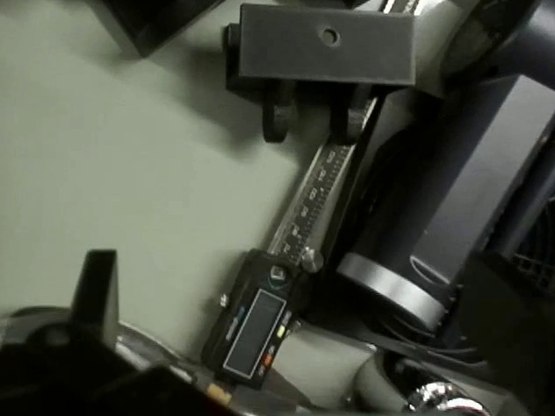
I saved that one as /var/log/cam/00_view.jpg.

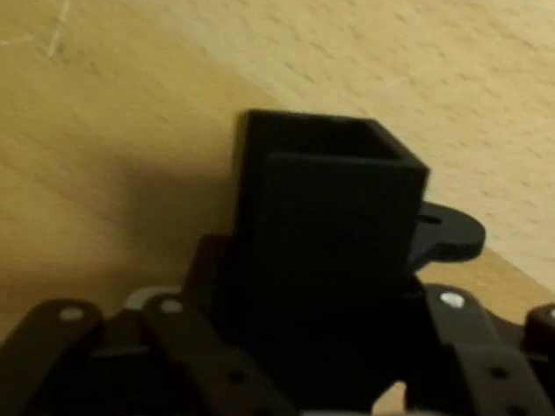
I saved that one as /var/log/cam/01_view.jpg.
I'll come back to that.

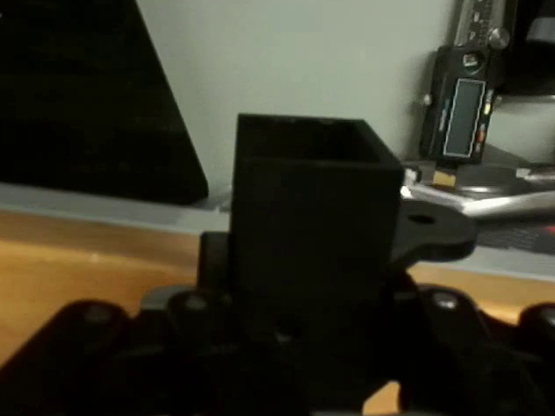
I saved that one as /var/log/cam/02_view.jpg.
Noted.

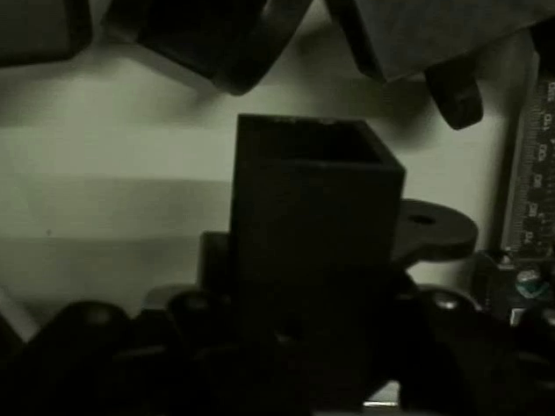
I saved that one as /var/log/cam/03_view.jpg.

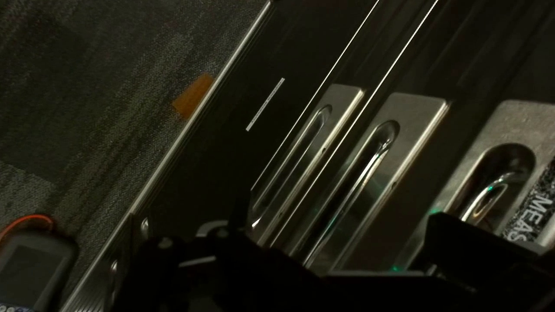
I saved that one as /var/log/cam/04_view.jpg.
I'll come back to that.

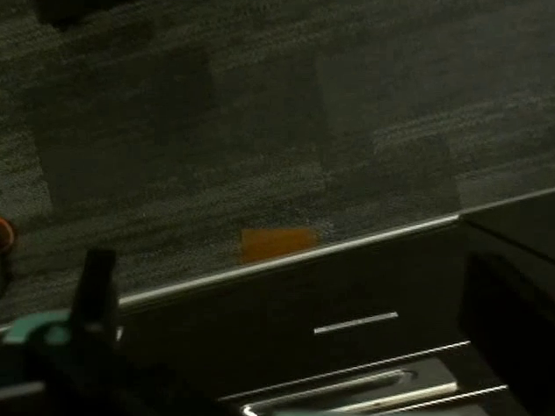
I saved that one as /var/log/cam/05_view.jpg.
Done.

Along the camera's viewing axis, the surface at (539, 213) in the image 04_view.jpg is 14 cm out.
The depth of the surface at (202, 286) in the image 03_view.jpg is 14 cm.
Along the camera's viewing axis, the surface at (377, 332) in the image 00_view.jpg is 33 cm out.
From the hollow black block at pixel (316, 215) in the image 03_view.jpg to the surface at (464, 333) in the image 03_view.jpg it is 3 cm.
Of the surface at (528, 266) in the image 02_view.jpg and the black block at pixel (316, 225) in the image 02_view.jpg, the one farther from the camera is the surface at (528, 266) in the image 02_view.jpg.
